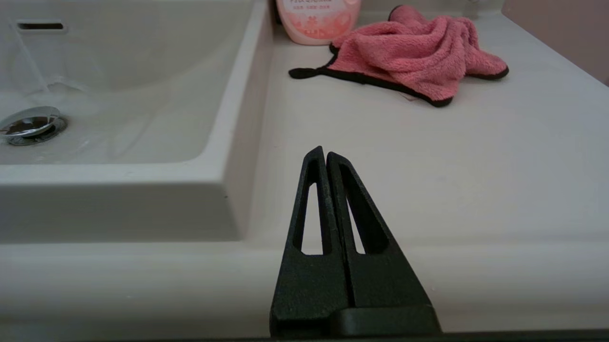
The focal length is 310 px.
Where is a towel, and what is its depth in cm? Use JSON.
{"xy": [414, 52], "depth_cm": 29.8}
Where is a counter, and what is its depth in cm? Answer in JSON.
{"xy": [476, 166], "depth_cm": 24.3}
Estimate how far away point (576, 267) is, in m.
0.179
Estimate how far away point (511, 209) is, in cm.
21.3
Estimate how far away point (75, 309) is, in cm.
17.3
